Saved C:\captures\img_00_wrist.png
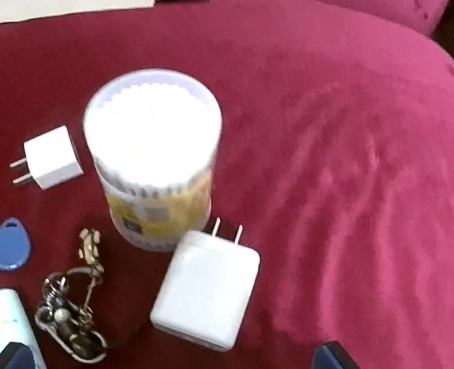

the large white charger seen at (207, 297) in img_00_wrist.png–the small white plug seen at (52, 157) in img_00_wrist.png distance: 12 cm.
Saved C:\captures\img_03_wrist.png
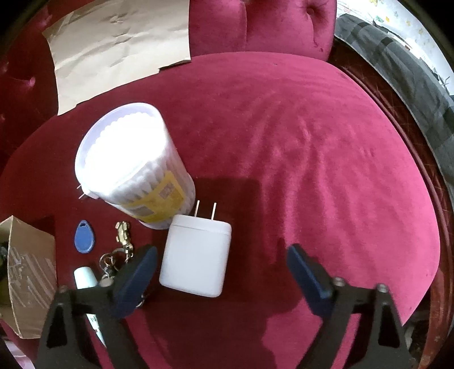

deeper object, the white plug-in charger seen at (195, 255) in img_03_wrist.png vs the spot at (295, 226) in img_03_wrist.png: The spot at (295, 226) in img_03_wrist.png.
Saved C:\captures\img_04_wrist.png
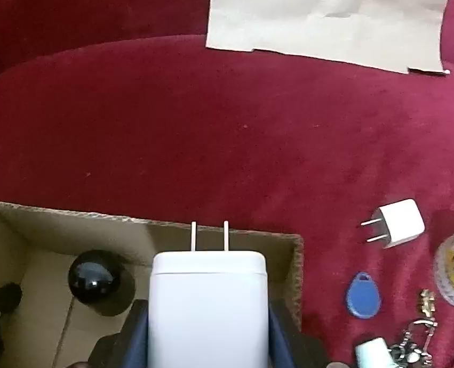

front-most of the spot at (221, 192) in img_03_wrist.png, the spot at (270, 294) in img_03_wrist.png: The spot at (270, 294) in img_03_wrist.png.
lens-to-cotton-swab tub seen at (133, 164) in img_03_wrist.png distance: 7 cm.
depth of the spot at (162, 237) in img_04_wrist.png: 18 cm.
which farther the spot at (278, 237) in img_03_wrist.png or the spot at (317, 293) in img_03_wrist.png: The spot at (278, 237) in img_03_wrist.png.
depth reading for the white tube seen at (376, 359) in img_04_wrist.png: 17 cm.
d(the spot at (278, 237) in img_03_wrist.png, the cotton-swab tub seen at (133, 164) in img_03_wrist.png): 12 cm.
